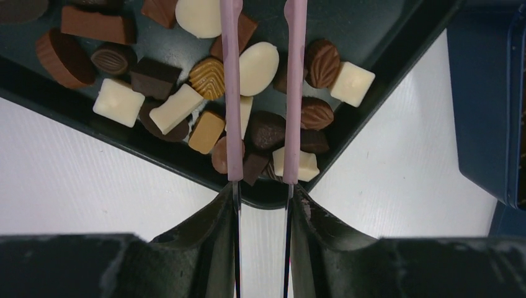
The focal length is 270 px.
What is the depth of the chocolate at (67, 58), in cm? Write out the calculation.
Physical size ≈ 2.5 cm
Edge pixels: (50, 74), (81, 47)
Apparent size = √((81 - 50)² + (74 - 47)²) = 41 px
Depth = focal length × physical size / apparent size = 270 × 2.5 / 41 = 16.5 cm
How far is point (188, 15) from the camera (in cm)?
16.3
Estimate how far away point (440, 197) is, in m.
0.291
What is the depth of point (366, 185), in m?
0.269
